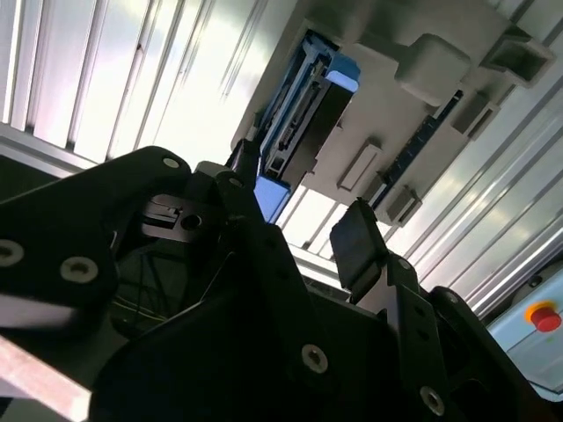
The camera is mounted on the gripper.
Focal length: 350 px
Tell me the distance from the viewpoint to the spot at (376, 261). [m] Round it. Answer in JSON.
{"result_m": 0.12}
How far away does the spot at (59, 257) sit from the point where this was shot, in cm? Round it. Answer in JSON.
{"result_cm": 6}
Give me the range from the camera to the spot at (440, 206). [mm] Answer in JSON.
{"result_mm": 396}
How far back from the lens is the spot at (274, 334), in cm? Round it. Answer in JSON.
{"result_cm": 7}
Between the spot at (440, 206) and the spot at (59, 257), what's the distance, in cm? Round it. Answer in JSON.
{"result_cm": 40}
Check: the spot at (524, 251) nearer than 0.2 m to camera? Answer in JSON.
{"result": false}
